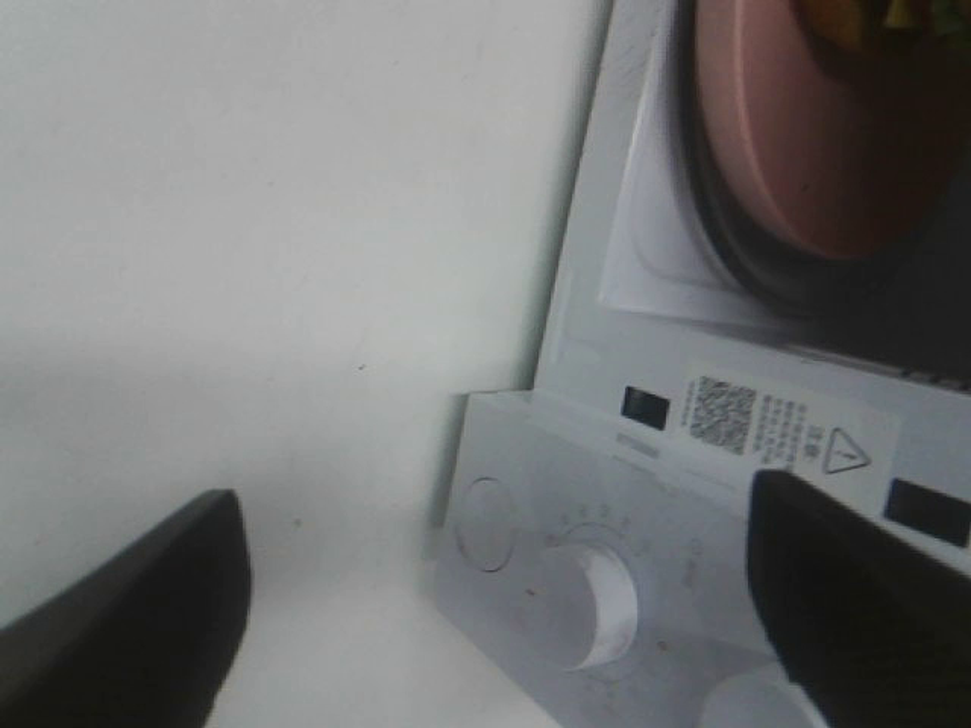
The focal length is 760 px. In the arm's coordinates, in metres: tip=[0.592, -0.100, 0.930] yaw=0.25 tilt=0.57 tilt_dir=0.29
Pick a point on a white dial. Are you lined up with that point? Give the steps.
White dial: pixel (595, 607)
Going straight down, the gripper lands at: (194, 279)
Error right in the image ≈ 0.077 m
Error up in the image ≈ -0.085 m
Image right, in the arm's axes = (cos(yaw), sin(yaw)) = (cos(0.25), sin(0.25)) = (0.969, 0.247)
Image up, in the arm's axes = (-sin(yaw), cos(yaw)) = (-0.247, 0.969)
Move = error right × image right + error up × image up = 0.077 × (0.969, 0.247) + (-0.085) × (-0.247, 0.969) = (0.096, -0.063) m
Target = tip + move = (0.592, -0.100) + (0.096, -0.063) = (0.688, -0.163) m
Length of the move = √(0.096² + (-0.063)²) = 0.115 m
Lined up (within 0.02 m)? 0.115 ≥ 0.02, so no
